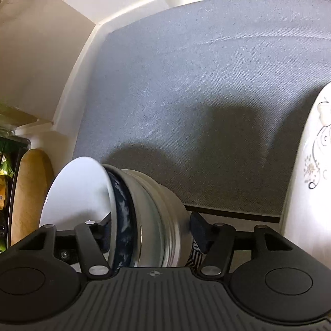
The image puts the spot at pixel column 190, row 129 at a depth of 18.2 cm.
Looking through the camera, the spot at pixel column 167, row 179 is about 18.3 cm away.
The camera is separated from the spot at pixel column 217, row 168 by 15.9 cm.
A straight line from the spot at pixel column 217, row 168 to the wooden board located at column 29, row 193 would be 40.2 cm long.
